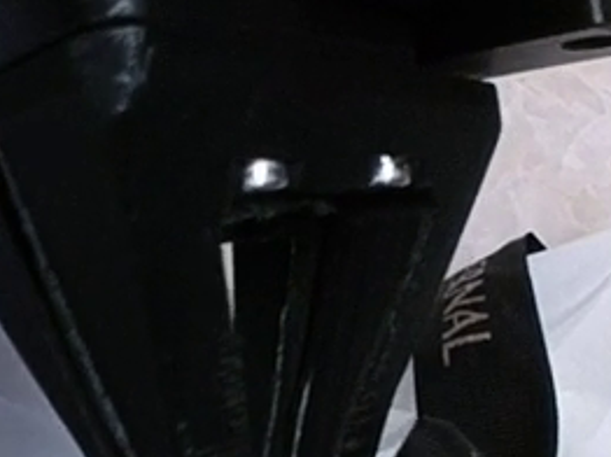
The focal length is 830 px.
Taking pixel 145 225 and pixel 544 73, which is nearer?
pixel 145 225

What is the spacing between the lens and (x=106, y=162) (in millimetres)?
72

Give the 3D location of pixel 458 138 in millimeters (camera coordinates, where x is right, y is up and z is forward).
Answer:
(20, 12, 109)

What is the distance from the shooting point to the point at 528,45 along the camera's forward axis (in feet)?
0.305

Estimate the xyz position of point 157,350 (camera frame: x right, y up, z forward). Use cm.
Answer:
(-1.5, -1.2, 8.1)

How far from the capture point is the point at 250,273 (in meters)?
0.117

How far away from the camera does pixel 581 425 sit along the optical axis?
0.575ft

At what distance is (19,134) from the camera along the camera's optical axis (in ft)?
0.254

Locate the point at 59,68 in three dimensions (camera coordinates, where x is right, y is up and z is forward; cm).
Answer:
(-2.2, 1.5, 7.1)

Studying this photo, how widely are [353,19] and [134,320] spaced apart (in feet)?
0.134

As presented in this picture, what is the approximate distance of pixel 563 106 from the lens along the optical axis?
10.86 inches

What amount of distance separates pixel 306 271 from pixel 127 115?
4.8 centimetres

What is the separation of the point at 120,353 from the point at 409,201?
0.044 m

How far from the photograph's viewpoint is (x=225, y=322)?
0.083 m

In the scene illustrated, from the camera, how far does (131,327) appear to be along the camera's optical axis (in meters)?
0.080

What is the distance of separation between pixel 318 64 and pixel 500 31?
0.076ft

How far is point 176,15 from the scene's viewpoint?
0.072 meters

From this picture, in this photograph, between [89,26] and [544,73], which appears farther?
[544,73]

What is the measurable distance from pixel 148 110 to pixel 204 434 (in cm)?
3.6

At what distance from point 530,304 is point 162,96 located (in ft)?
0.326
